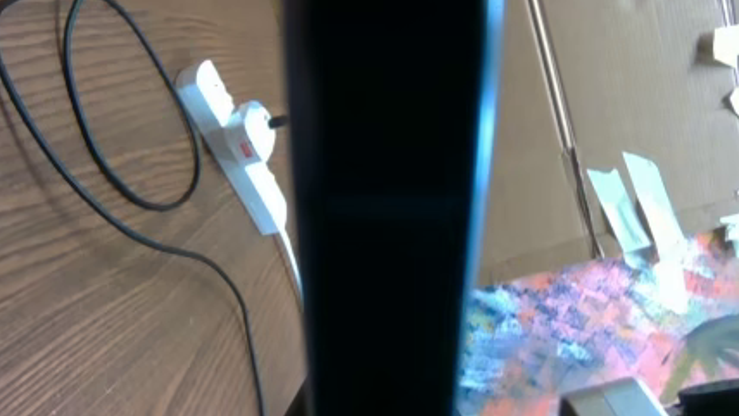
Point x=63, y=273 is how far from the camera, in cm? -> Depth: 33.4 cm.
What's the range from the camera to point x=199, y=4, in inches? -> 25.6 in or so.
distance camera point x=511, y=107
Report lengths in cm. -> It's about 101.2 cm away.
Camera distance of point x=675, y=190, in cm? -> Approximately 102.5 cm.
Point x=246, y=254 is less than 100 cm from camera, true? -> Yes.
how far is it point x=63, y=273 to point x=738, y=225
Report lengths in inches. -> Somewhere around 44.0 in.
